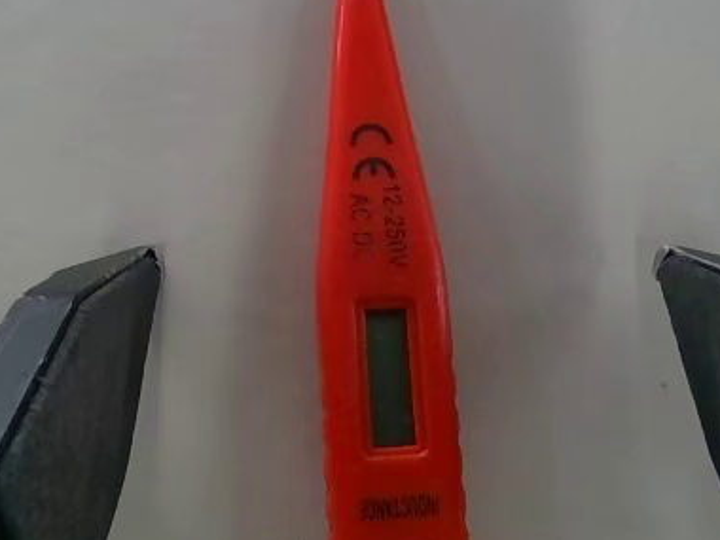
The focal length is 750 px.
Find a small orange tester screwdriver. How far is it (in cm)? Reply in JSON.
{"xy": [387, 349], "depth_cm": 9.5}
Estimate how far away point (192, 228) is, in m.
0.105
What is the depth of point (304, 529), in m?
0.101
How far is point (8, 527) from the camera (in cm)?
6.0
